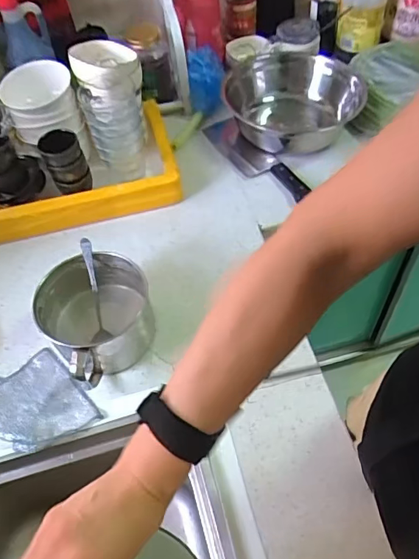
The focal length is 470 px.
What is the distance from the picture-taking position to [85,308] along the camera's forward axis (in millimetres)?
662

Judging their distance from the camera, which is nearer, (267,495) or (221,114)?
(267,495)

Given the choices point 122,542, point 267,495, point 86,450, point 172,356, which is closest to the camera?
point 122,542

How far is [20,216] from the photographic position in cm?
78.0

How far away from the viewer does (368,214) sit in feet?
0.897

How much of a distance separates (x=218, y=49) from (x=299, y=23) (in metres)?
0.177

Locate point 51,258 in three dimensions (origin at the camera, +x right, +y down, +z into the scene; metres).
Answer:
(-0.256, -0.030, 0.784)

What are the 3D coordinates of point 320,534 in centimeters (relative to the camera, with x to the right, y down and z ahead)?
(12.2, 28.0, 47.8)

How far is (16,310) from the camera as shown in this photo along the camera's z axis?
71.1cm

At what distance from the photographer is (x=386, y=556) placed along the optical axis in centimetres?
46.0

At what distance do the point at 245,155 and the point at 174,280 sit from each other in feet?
1.092

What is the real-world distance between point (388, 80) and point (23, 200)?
2.193ft

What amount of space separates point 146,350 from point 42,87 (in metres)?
0.480

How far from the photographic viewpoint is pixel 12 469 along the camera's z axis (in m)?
0.567

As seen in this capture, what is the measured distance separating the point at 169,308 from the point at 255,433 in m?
0.234

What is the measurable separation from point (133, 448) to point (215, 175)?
2.020 ft

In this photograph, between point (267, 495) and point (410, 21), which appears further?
point (410, 21)

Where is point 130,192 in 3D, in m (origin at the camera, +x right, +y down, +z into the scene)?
(-0.127, -0.137, 0.792)

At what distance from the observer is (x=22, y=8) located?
0.866 m

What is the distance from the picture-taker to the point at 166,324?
0.680 meters

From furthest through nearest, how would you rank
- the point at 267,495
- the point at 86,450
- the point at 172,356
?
the point at 172,356 > the point at 86,450 > the point at 267,495

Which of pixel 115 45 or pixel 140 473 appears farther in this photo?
pixel 115 45

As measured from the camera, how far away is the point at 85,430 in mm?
573
